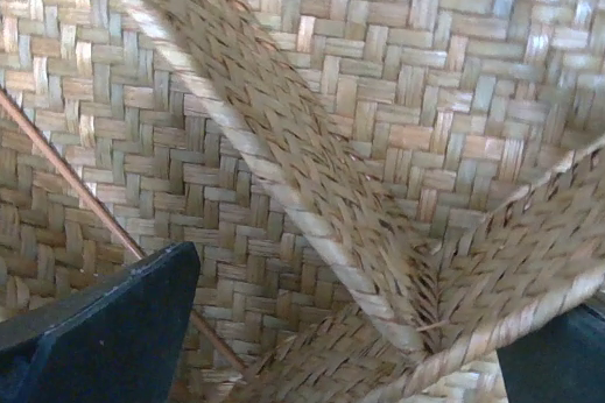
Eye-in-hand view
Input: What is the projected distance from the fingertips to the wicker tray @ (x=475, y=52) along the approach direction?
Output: 3.7 cm
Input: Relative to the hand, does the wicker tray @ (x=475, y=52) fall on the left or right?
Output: Right
